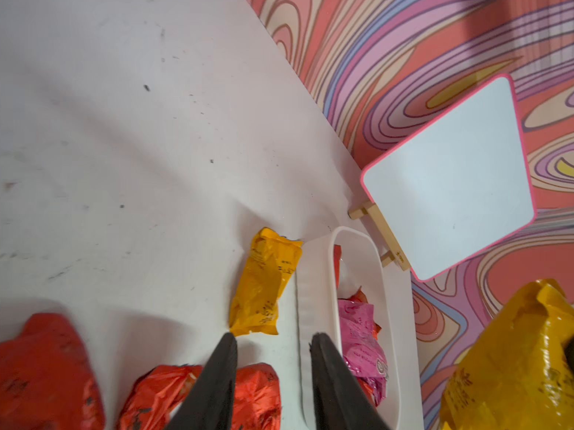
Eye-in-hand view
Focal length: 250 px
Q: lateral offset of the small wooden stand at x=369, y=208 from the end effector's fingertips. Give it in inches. right 7.2
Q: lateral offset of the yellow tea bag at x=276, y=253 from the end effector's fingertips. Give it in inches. right 0.1
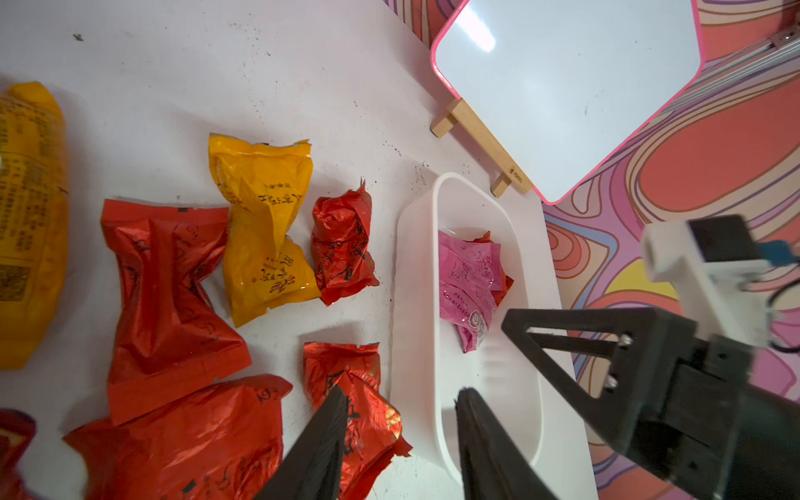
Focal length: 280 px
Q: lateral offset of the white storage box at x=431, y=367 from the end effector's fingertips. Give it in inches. right 0.9
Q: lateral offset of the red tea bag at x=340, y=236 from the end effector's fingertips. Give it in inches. left 1.8
